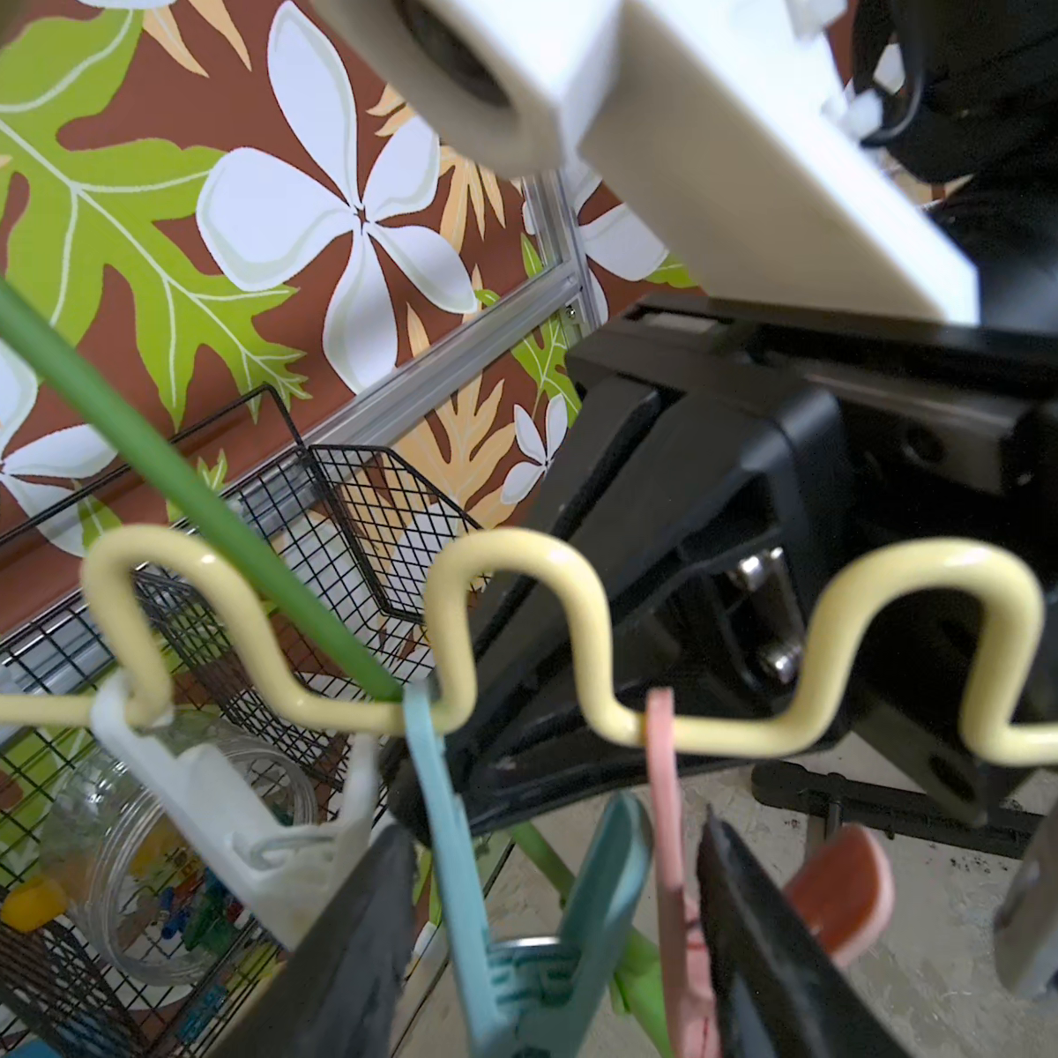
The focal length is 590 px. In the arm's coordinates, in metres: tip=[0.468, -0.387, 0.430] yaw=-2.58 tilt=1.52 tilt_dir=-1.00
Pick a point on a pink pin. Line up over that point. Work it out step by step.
Pink pin: at (665, 825)
Where the gripper would land: (575, 881)
Gap right in the picture: about 0.018 m
Gap up in the picture: about -0.005 m, ignoring height (the point only appears above the landing spot because of the viewpoint)
Picture right, in the arm's axes = (cos(yaw), sin(yaw)) = (cos(-2.58), sin(-2.58)) = (-0.846, -0.533)
Picture up, in the arm's axes = (-sin(yaw), cos(yaw)) = (0.533, -0.846)
Move = gap right * picture right + gap up * picture up = 0.018 * (-0.846, -0.533) + (-0.005) * (0.533, -0.846) = (-0.018, -0.005) m
New position = tip + move = (0.468, -0.387) + (-0.018, -0.005) = (0.450, -0.392) m
Distance to move = sqrt((-0.018)^2 + (-0.005)^2) = 0.019 m
Lined up already (within 0.02 m)? 0.019 < 0.02, so yes
